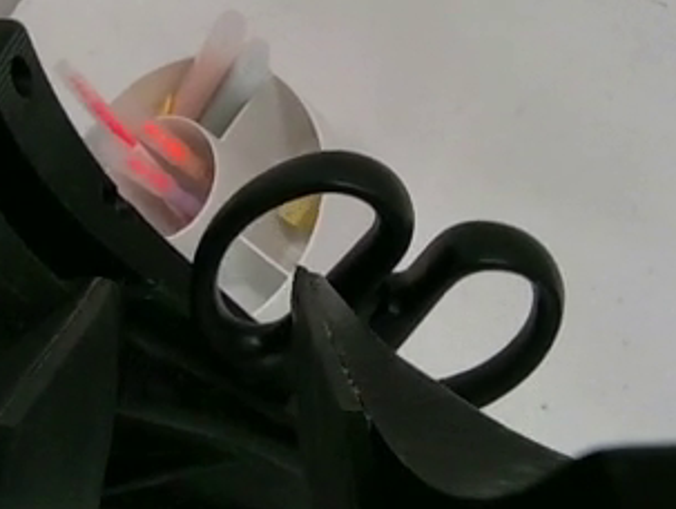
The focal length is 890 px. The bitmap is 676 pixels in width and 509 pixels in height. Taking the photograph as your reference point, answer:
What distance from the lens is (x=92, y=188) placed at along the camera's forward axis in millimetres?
163

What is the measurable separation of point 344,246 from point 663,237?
15.1cm

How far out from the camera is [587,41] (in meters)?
0.47

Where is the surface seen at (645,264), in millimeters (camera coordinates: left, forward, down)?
(-144, 438, 4)

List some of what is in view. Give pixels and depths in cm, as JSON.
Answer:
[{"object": "round white tub", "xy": [264, 119], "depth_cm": 42.4}]

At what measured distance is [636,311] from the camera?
0.43 meters

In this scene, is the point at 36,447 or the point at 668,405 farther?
the point at 668,405

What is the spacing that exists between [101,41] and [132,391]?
0.47 m

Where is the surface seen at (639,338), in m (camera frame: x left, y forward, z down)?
(-0.138, 0.432, 0.038)

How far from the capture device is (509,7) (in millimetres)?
488

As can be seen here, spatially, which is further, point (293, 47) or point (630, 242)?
point (293, 47)

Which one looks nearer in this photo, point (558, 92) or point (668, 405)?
point (668, 405)

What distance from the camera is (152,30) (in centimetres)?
56.6

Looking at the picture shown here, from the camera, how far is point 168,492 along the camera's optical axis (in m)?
0.18

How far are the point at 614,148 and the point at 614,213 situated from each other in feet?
0.11

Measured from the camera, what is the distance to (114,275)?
0.16 meters

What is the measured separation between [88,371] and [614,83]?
1.314ft

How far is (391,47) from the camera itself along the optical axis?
19.91 inches
